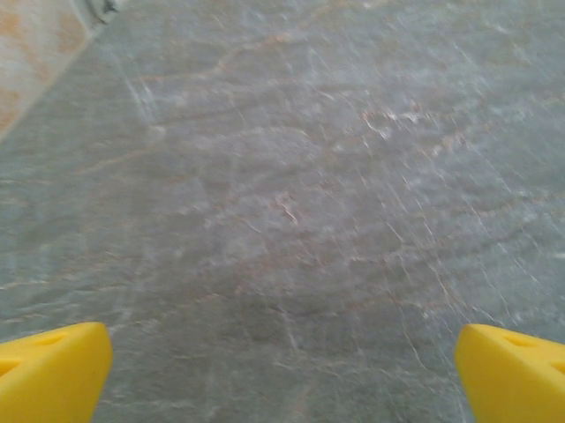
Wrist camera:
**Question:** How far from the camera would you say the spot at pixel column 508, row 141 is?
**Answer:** ~0.210 m.

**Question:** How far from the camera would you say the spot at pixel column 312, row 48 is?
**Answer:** ~0.292 m.

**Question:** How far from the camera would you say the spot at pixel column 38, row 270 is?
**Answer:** ~0.188 m.

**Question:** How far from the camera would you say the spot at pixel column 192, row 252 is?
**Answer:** ~0.185 m.

